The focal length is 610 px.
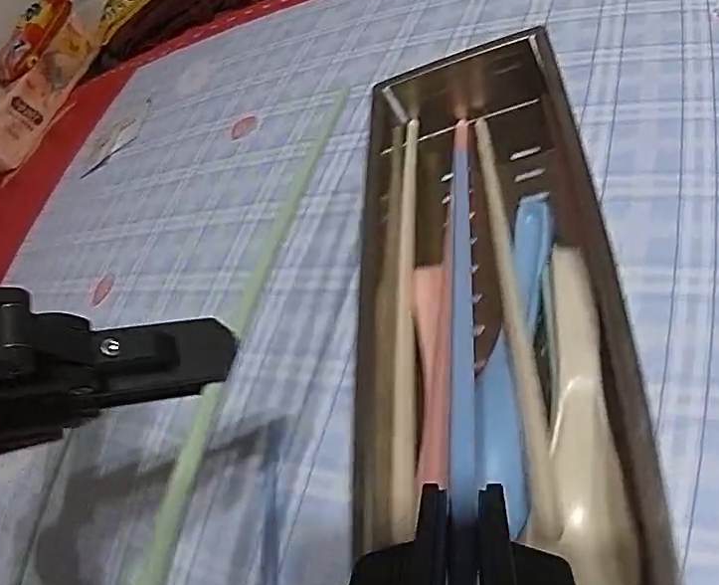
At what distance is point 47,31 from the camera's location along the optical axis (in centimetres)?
78.3

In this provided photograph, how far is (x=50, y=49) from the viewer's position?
799mm

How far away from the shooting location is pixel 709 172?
231 mm

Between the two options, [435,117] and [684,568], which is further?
[435,117]

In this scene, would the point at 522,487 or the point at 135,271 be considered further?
the point at 135,271

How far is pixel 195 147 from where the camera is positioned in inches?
18.94

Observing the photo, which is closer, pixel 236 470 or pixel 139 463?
pixel 236 470

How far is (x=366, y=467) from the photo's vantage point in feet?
0.632

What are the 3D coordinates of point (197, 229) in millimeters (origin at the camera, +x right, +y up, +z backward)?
(-111, 44, -406)

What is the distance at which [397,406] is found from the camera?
0.691 feet

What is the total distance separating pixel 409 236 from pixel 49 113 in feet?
2.579

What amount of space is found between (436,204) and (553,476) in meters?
0.162

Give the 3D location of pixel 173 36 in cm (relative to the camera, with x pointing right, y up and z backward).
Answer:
(-29.9, 39.6, -86.4)

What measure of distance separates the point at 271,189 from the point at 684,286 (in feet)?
0.848

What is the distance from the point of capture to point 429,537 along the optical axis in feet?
0.320

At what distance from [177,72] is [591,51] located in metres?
0.462

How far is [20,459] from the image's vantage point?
0.386 m
